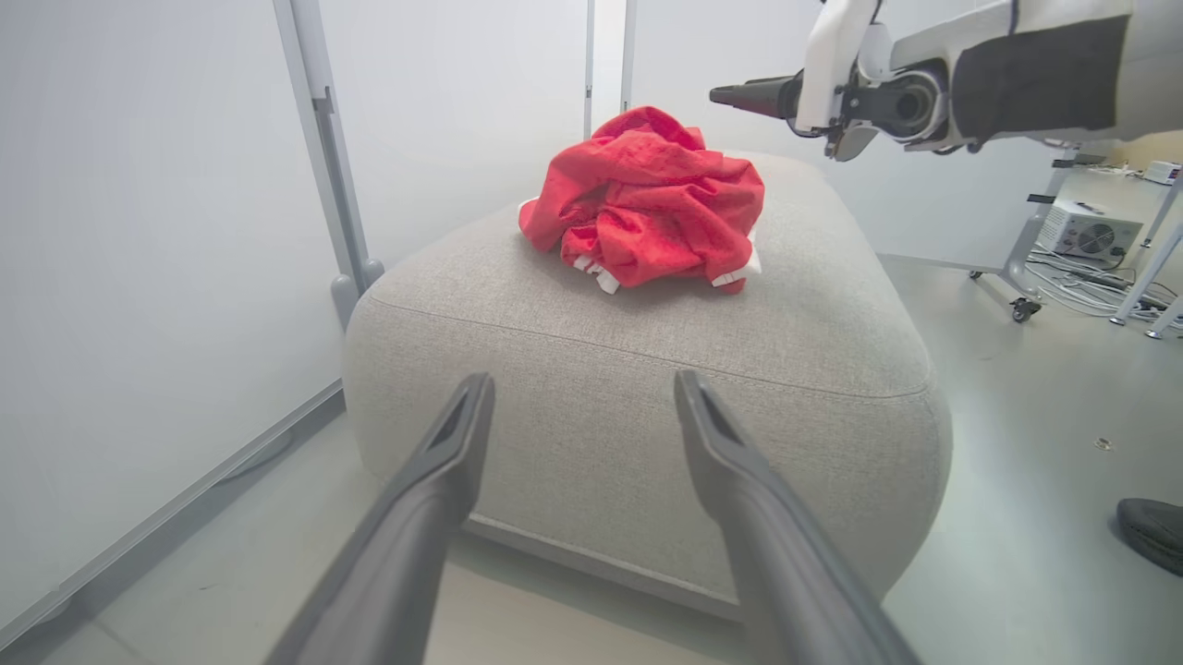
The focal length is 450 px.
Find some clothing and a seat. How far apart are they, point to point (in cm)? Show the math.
Clothing: pixel (647, 199), depth: about 35.3 cm
Seat: pixel (833, 322), depth: about 36.0 cm
Offset in the image plane: about 17.8 cm
Depth offset = 36.0 - 35.3 = 0.7 cm
Straight-line distance = sqrt(offset in the image plane^2 + depth offset^2) = sqrt(17.8^2 + 0.7^2) = 17.8 cm
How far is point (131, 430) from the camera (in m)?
0.474
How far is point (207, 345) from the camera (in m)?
0.541
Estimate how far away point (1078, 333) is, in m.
1.100
